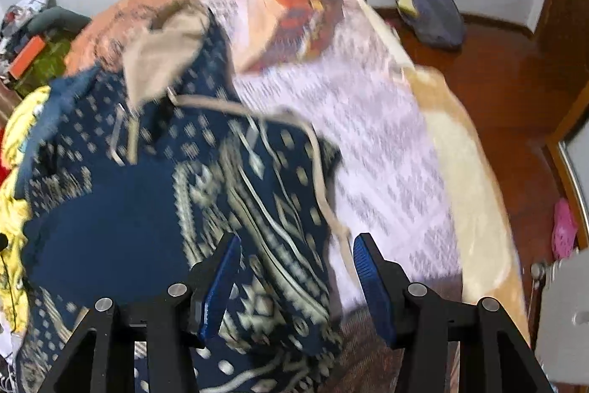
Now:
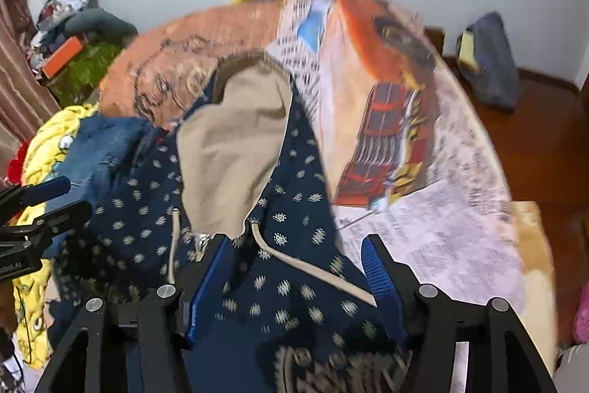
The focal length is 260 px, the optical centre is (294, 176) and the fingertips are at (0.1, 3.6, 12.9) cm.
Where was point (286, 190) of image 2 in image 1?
[198, 72]
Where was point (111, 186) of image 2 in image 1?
[75, 106]
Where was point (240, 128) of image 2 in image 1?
[169, 45]
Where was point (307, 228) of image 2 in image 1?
[211, 89]
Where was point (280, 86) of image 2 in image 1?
[202, 20]
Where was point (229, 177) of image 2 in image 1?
[158, 72]
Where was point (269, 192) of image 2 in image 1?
[185, 75]
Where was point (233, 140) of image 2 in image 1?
[163, 52]
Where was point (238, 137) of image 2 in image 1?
[167, 50]
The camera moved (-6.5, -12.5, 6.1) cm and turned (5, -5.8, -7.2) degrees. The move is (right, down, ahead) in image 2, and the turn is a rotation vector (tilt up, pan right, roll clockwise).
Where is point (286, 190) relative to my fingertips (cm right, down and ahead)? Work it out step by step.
In image 1: (198, 72)
Lens distortion: too large to triangulate
Depth ≈ 23.8 cm
Right of the camera = (x − centre x) × depth / focal length = (286 − 294) × 23.8 / 260 = -0.7 cm
Down from the camera = (y − centre y) × depth / focal length = (190 − 176) × 23.8 / 260 = 1.3 cm
Offset = (right, down, depth) − fingertips = (-0.7, 1.3, 23.8) − (0.1, 3.6, 12.9) = (-0.8, -2.3, 10.9) cm
If I closed now, would that point be between the fingertips? no
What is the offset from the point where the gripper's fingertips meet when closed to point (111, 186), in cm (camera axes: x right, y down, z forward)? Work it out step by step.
In image 1: (75, 106)
Lens distortion: too large to triangulate
Depth ≈ 26.1 cm
Right of the camera ≈ -22.4 cm
Down from the camera ≈ 1.3 cm
Offset = (right, down, depth) − fingertips = (-22.4, 1.3, 26.1) − (0.1, 3.6, 12.9) = (-22.5, -2.3, 13.2) cm
If I closed now, would that point be between the fingertips? no
